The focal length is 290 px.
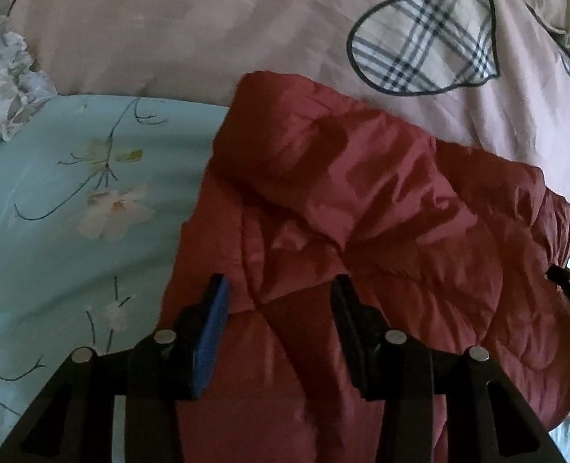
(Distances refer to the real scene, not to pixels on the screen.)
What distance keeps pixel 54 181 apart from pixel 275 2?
0.888 feet

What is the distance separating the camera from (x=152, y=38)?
8.82 inches

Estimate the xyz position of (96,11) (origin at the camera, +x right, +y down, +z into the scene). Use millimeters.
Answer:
(-200, -227, 191)

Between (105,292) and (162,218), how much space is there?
0.264 ft

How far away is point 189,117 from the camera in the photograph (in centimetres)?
27.4

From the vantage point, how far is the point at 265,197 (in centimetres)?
16.5

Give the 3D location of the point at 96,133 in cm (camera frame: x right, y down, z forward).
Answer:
(-19.9, -9.9, 24.6)

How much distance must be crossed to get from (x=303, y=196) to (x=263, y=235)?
30 mm

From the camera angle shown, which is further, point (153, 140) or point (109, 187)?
point (153, 140)

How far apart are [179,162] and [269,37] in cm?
14.7

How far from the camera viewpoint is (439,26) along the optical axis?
206 millimetres

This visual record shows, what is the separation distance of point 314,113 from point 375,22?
0.147m

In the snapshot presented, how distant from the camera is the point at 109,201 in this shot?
22.3 cm

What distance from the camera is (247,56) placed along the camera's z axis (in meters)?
0.244

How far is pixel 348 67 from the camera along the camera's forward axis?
24.8cm

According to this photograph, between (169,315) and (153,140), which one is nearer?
(169,315)

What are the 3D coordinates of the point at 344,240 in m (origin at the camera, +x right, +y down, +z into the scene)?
(0.033, 0.005, 0.161)

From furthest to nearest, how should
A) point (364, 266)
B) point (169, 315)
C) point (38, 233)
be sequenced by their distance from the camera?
point (38, 233), point (364, 266), point (169, 315)

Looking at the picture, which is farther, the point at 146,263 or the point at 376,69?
the point at 376,69

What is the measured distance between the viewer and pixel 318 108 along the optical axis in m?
0.166

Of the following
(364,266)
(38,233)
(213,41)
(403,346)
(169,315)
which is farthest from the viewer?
(213,41)

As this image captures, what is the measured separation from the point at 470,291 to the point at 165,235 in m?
0.228

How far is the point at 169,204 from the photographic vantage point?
0.239m
